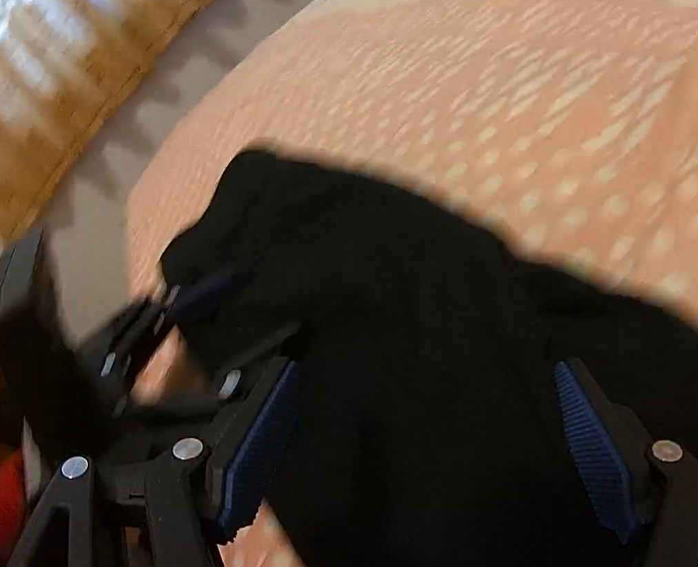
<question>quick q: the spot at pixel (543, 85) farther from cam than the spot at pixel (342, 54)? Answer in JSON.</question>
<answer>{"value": false}</answer>
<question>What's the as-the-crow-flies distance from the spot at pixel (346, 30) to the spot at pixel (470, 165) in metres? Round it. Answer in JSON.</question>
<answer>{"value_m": 0.32}</answer>
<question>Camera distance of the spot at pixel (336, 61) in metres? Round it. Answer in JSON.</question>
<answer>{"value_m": 0.37}</answer>
